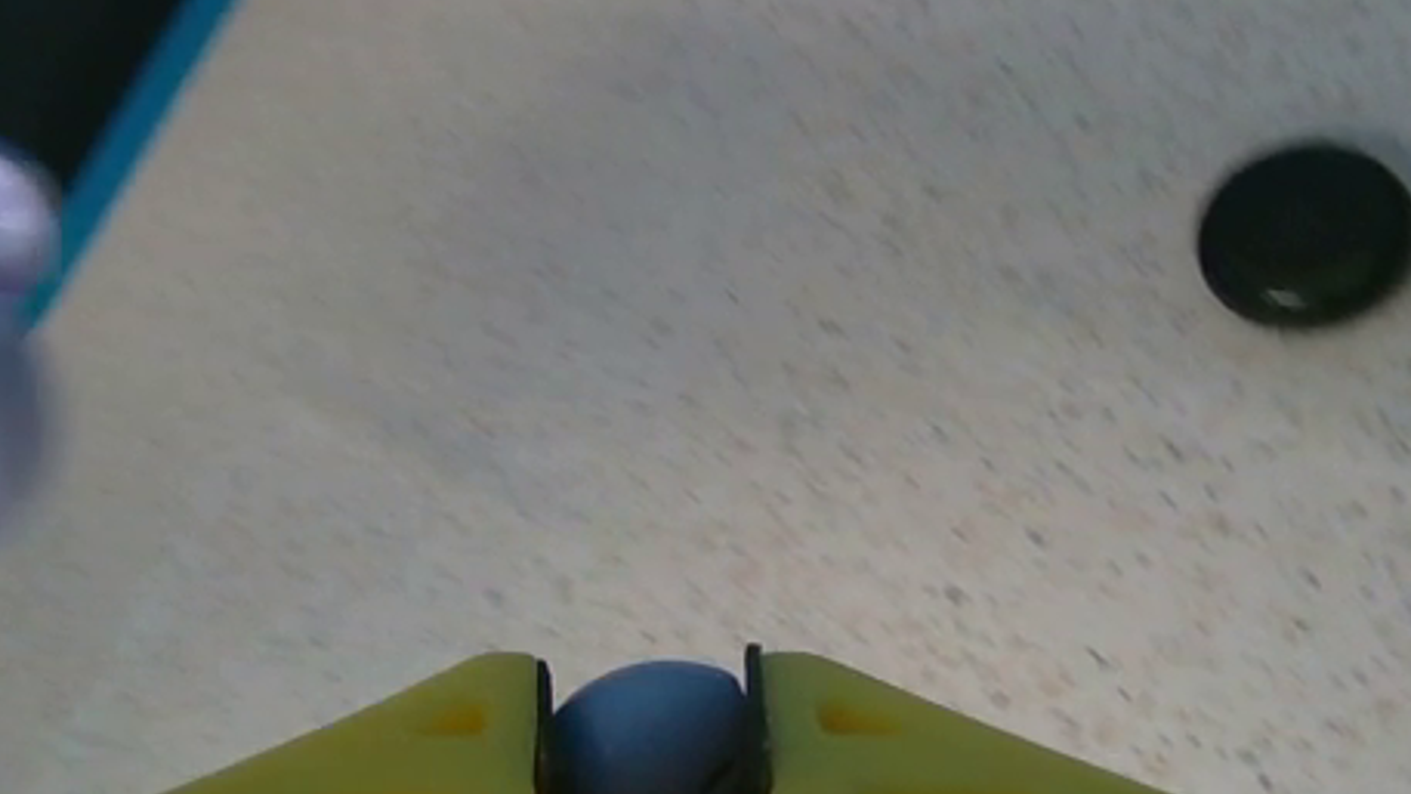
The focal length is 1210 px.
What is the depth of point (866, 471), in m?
0.35
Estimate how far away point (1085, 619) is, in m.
0.30
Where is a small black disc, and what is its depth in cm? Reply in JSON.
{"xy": [1313, 230], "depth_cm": 28.9}
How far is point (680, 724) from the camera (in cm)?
8.5
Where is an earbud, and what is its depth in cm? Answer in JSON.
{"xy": [653, 761], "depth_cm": 8.3}
